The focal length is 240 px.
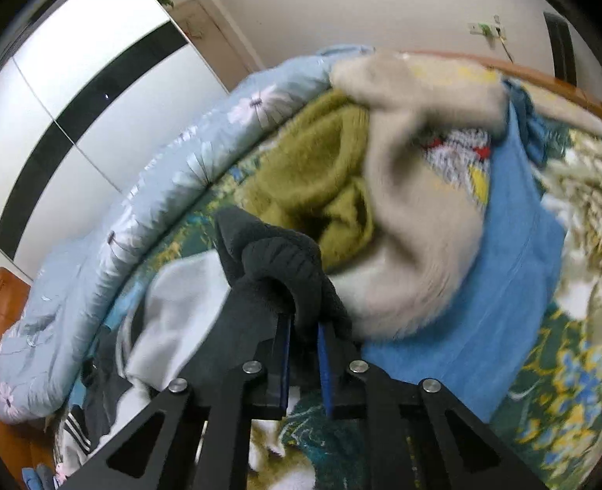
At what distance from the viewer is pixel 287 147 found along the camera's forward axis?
212mm

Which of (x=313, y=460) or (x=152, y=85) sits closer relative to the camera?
(x=313, y=460)

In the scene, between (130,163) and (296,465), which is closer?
(296,465)

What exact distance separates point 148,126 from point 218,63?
6.113ft

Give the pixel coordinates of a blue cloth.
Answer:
(509, 272)

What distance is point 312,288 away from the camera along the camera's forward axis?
104 millimetres

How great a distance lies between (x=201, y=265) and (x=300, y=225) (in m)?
0.13

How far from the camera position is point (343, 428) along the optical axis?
0.13 m

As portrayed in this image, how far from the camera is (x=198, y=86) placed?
128.4cm

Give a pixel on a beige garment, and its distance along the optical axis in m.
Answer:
(415, 210), 0.138 m

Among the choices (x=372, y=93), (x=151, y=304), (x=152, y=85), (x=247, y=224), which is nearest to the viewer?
(x=247, y=224)

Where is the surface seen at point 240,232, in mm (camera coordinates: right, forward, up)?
(-30, 116, 6)

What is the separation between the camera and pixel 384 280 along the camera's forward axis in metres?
0.13

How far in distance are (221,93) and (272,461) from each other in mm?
1872

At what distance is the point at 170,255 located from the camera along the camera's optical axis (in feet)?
1.28

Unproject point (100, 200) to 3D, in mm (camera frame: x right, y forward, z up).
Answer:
(-1340, 1178, 328)

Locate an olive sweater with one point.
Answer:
(314, 175)

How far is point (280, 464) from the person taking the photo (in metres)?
0.12

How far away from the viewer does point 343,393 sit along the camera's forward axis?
6.5 centimetres

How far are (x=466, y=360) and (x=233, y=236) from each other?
0.510 ft
